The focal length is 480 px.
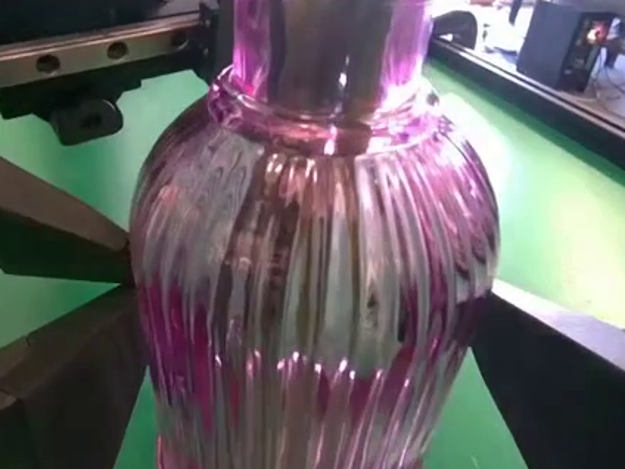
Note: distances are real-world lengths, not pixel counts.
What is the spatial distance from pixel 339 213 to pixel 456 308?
0.027m

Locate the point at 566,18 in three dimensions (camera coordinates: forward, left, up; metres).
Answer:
(3.038, -1.581, 1.349)

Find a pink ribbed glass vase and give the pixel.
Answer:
(308, 252)

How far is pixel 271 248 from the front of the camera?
2.78 inches

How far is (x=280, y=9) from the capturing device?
0.213ft

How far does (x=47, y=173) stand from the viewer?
0.251 metres

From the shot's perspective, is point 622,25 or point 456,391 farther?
point 622,25

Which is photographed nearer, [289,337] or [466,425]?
[289,337]

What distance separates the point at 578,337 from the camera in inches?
3.05

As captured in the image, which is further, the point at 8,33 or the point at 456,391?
the point at 456,391

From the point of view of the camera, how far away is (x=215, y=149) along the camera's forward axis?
75 millimetres

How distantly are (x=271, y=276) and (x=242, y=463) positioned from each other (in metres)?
0.042

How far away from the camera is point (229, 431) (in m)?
0.086

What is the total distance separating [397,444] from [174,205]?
6.1cm

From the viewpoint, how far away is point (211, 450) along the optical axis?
0.299 ft

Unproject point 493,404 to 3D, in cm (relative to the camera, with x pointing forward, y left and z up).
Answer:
(15.7, -5.7, -5.4)

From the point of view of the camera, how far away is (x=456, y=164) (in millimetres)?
80

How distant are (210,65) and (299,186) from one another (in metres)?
0.095
